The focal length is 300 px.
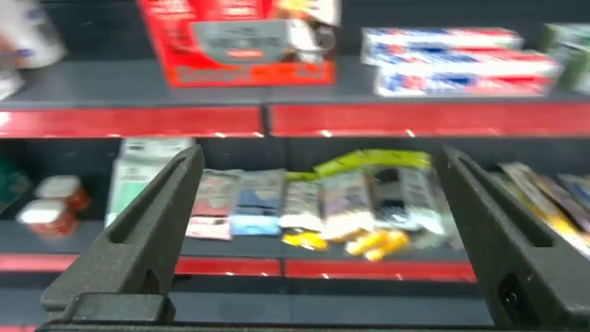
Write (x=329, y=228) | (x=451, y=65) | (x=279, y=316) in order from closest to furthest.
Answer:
1. (x=451, y=65)
2. (x=329, y=228)
3. (x=279, y=316)

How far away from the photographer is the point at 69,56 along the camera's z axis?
1.791 ft

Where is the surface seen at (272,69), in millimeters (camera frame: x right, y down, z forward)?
(-25, -138, 423)

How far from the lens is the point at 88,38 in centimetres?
61.0

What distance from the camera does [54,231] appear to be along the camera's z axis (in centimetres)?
76.3

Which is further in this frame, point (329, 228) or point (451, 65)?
point (329, 228)

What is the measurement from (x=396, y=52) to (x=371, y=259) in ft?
1.46

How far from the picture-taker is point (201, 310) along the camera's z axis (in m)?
1.01

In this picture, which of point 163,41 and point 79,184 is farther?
point 79,184

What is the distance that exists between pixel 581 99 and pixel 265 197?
2.002ft

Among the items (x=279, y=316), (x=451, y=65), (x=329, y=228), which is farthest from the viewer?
(x=279, y=316)

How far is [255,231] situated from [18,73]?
0.53 m

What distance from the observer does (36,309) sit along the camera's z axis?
1.01m

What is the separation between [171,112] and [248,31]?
0.485 ft

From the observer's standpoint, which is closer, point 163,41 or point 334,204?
point 163,41

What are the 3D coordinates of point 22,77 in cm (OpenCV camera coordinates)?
(-43.0, -14.8, 49.3)

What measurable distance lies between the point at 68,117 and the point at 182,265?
418mm

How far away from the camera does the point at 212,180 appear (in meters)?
0.84

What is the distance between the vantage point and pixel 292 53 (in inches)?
16.01

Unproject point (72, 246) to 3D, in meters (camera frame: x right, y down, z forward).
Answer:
(-0.535, 0.190, 0.752)

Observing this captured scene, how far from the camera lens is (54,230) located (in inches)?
30.03

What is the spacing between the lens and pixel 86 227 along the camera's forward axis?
0.80 meters

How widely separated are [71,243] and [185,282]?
419 millimetres
